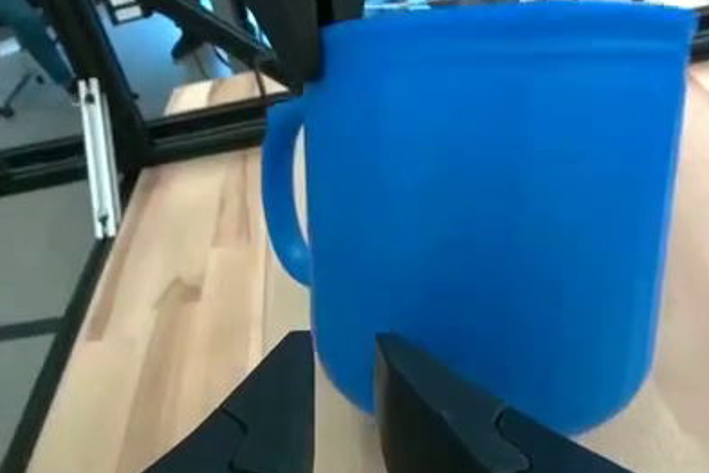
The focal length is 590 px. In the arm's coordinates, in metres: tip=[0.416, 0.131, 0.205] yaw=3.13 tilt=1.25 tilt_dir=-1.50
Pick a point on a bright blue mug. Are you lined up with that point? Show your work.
Bright blue mug: pixel (489, 114)
Spot straight below the gripper: below the image
Gap right in the image ≈ 0.033 m
Gap up in the image ≈ 0.028 m
Image right, in the arm's axes = (cos(yaw), sin(yaw)) = (cos(3.13), sin(3.13)) = (-1.000, 0.012)
Image up, in the arm's axes = (-sin(yaw), cos(yaw)) = (-0.012, -1.000)
Move = gap right × image right + gap up × image up = 0.033 × (-1.000, 0.012) + 0.028 × (-0.012, -1.000) = (-0.033, -0.028) m
Goal = tip + move = (0.416, 0.131) + (-0.033, -0.028) = (0.383, 0.103) m
Distance to move = √((-0.033)² + (-0.028)²) = 0.043 m
Lined up (within 0.02 m)? 0.043 ≥ 0.02, so no
